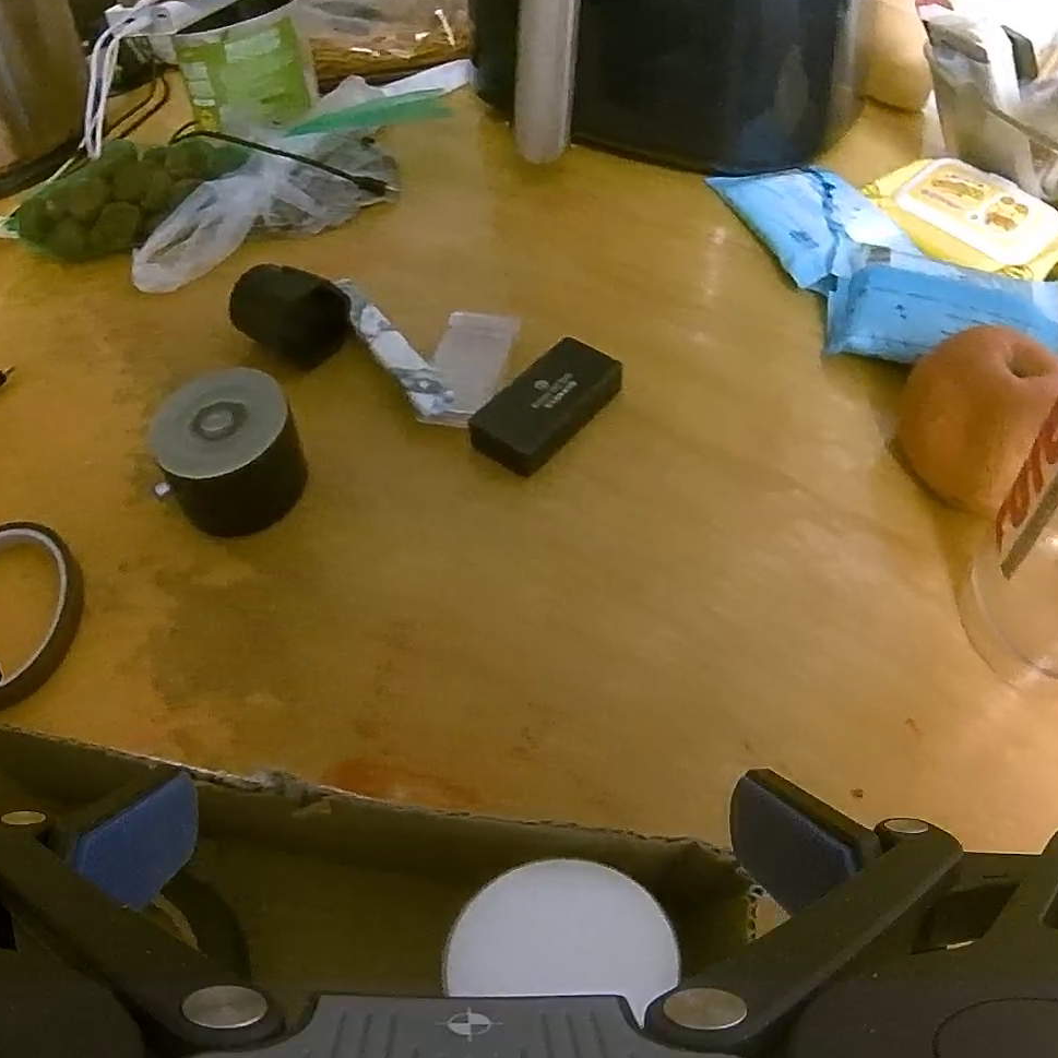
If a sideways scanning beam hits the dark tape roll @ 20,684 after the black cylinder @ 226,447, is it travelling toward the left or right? left
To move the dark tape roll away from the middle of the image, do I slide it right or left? left
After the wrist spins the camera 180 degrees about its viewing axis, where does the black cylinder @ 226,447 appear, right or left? right
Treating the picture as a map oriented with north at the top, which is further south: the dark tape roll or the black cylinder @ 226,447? the dark tape roll
